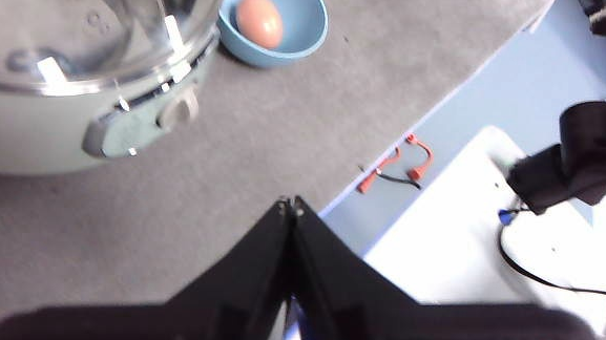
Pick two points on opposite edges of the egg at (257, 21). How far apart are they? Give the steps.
True span: about 4.7 cm
Edge pixels: (236, 21), (281, 21)
Apparent span = 281 - 236 = 45 px
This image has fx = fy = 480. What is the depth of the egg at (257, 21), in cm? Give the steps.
Distance from the camera = focal length * true span / apparent span = 480 * 4.7 / 45 = 50.1 cm
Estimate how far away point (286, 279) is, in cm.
11.4
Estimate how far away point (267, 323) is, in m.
0.092
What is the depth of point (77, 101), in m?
0.262
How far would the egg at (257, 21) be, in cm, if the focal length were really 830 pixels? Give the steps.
Distance from the camera = focal length * true span / apparent span = 830 * 4.7 / 45 = 86.7 cm
